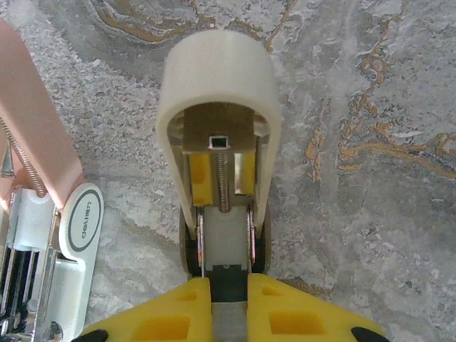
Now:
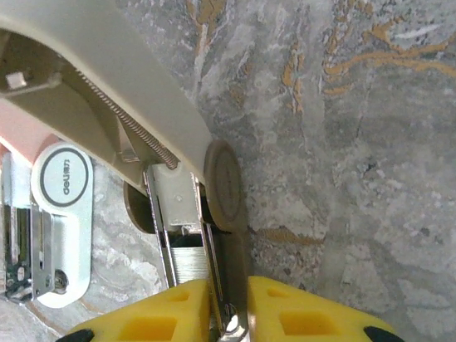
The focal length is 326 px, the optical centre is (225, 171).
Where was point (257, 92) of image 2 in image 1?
[284, 160]
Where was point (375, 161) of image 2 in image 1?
[374, 226]
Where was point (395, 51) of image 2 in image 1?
[392, 145]
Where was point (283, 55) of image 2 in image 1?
[308, 133]
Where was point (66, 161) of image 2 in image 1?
[88, 203]
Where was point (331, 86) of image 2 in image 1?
[344, 164]
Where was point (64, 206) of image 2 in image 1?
[79, 250]
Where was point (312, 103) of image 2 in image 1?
[329, 175]
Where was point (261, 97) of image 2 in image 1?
[286, 164]
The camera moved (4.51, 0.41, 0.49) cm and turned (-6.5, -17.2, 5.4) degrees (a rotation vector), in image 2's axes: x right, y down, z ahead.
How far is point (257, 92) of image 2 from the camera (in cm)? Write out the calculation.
In image 1: (284, 160)
Lens distortion: small
Without the rotation = (284, 160) rotated by (6.5, 17.2, -5.4) degrees = (392, 108)
Shift in x = 392 - 257 = 135 px
Pixels from centre = 392 - 225 = 167 px
Depth = (focal length * move right - pixels from centre * move ahead) / shift = (326 * 4.51 - 167 * 0.49) / 135 = (1470.26 - 81.83) / 135 = 1388.43 / 135 = 10.3 cm
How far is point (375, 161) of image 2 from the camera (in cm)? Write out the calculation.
In image 1: (374, 226)
Lens distortion: small
Without the rotation = (374, 226) rotated by (6.5, 17.2, -5.4) degrees = (517, 174)
Shift in x = 517 - 375 = 142 px
Pixels from centre = 517 - 225 = 292 px
Depth = (focal length * move right - pixels from centre * move ahead) / shift = (326 * 4.51 - 292 * 0.49) / 142 = (1470.26 - 143.08) / 142 = 1327.18 / 142 = 9.3 cm
